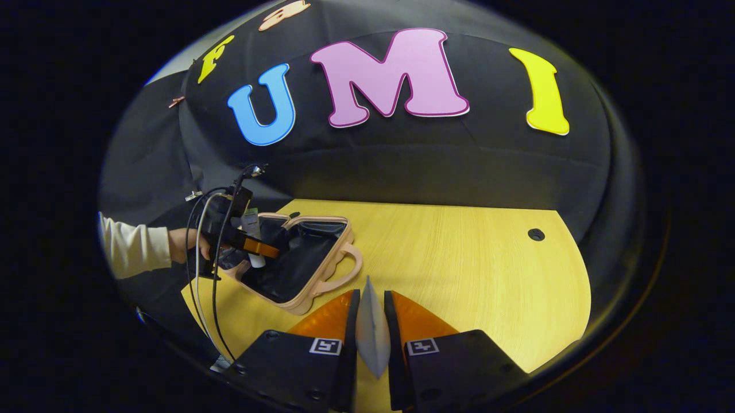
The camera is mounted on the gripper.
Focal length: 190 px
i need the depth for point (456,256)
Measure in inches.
14.9
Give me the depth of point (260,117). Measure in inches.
18.6
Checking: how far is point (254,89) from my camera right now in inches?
15.4
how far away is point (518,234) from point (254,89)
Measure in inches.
37.0
